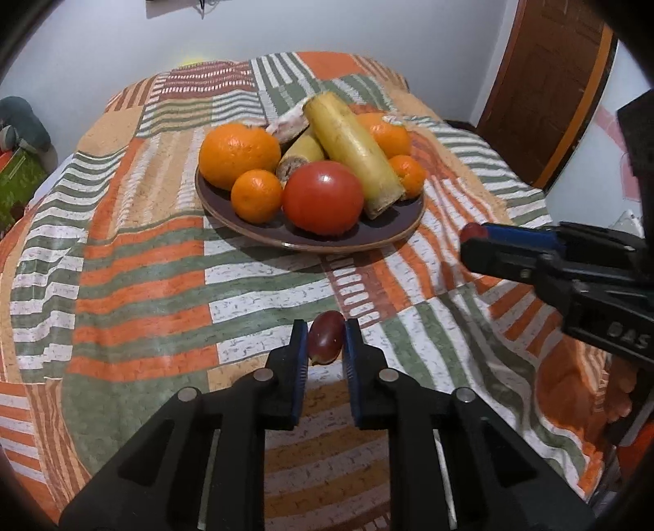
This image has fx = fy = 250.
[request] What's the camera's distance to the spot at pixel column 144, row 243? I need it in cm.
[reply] Looks like 14.9 centimetres.
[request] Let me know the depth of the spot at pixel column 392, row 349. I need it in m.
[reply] About 0.132 metres.
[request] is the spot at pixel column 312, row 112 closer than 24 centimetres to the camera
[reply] yes
